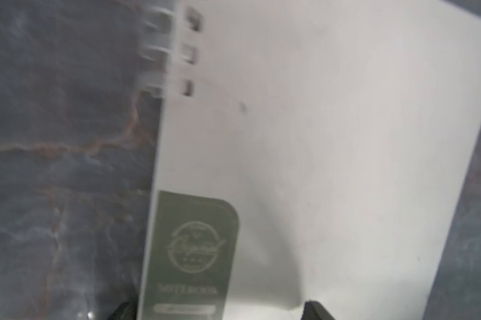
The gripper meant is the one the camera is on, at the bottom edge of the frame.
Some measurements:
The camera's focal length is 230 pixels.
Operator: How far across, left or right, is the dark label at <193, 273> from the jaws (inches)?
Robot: 0.4 in to the left, approximately.
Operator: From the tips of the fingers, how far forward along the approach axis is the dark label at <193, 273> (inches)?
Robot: 0.4 in forward.
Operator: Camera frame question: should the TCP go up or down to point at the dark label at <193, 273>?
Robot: Go up to aim at the dark label at <193, 273>.
